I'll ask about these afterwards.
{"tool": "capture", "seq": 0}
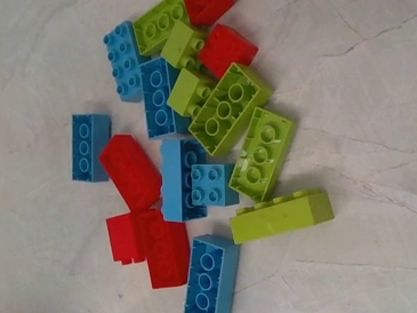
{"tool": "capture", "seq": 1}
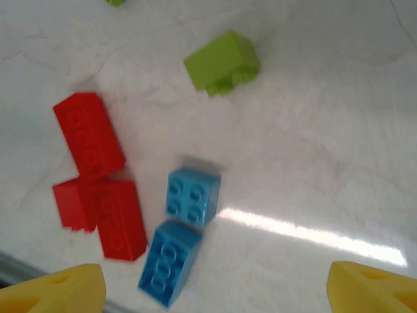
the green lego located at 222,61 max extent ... 41 millimeters
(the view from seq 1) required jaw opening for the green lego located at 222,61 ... 28 millimeters
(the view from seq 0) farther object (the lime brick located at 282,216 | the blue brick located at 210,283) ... the blue brick
